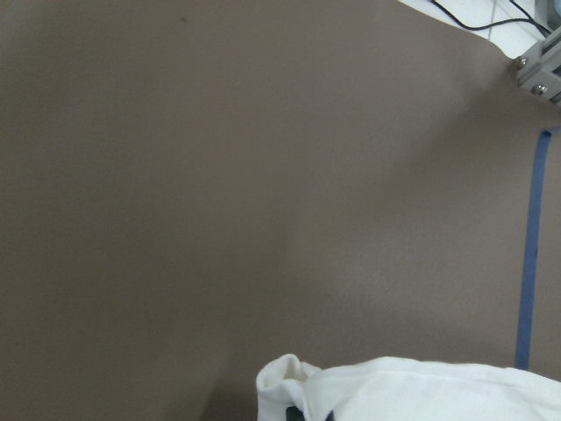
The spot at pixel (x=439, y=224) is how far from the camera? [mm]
approximately 263 millimeters
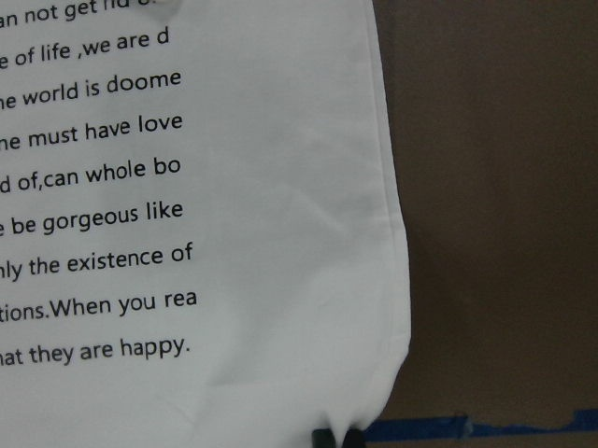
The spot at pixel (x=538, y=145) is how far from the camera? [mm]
approximately 206 millimeters
